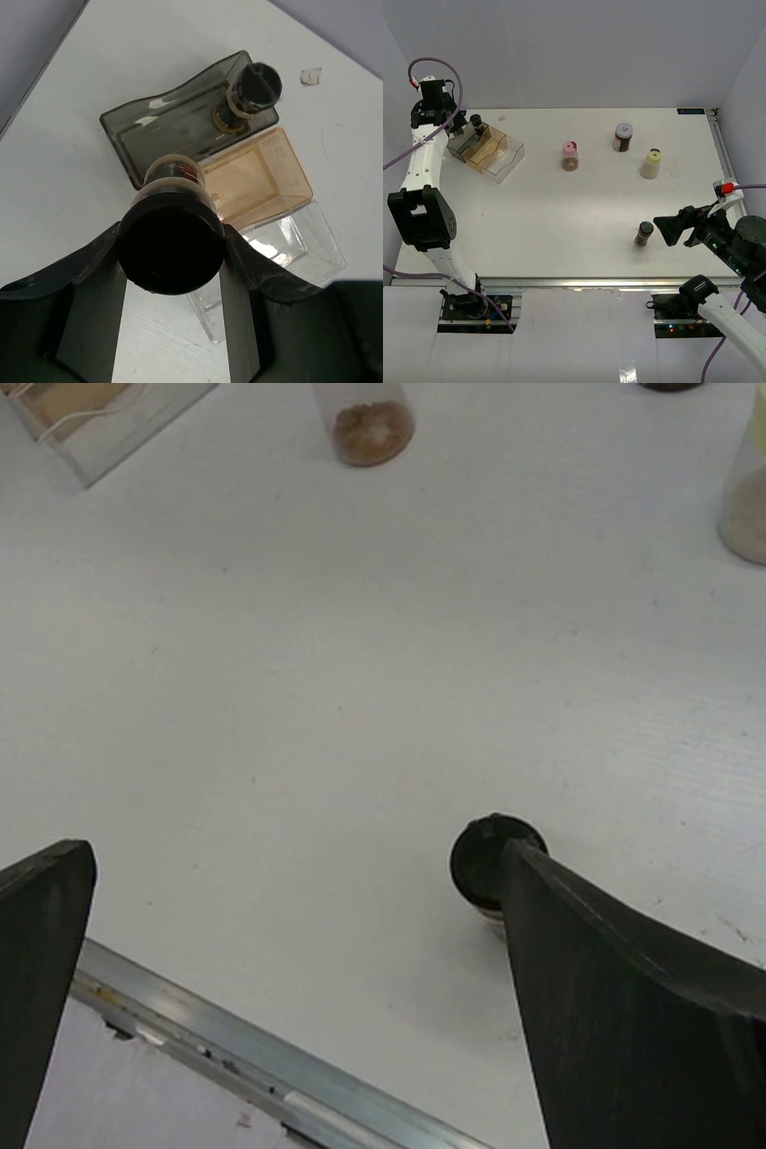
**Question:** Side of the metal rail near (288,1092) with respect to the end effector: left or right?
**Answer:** left

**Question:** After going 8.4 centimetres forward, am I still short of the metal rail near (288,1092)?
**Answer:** No.

